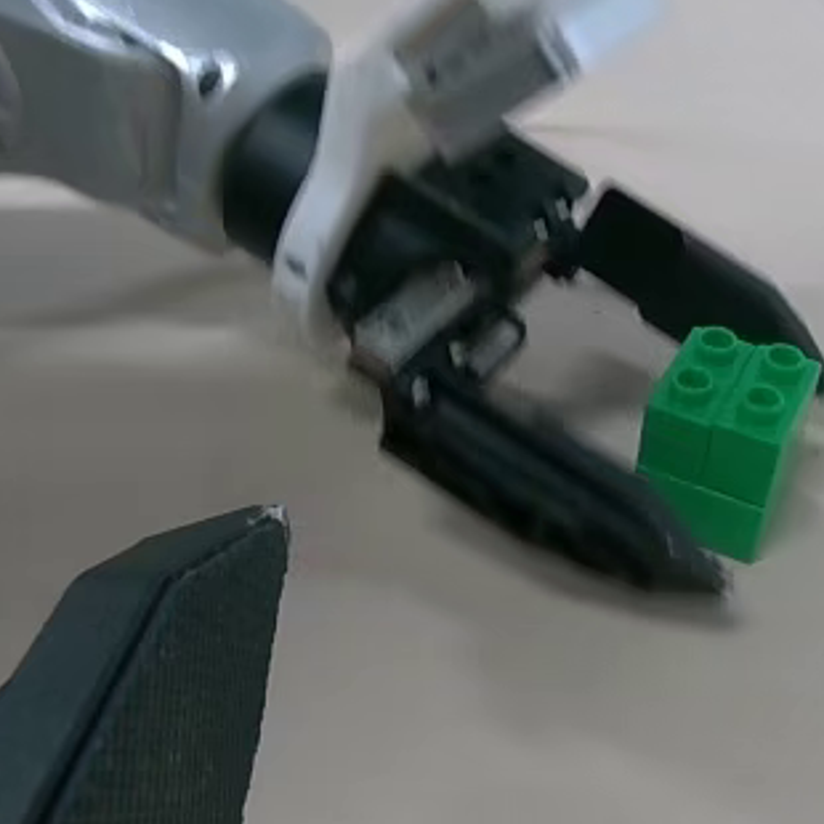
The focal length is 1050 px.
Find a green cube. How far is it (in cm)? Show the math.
Location: (729, 439)
Edge pixels: (643, 414), (790, 461)
Size in pixels = sqrt((790 - 643)^2 + (461 - 414)^2) = 154 px
Actual size: about 3.2 cm
Depth = focal length * actual size / size in pixels = 1050 * 3.2 / 154 = 21.8 cm
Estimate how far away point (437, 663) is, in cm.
20.8
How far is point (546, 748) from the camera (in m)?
0.194
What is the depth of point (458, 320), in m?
0.221
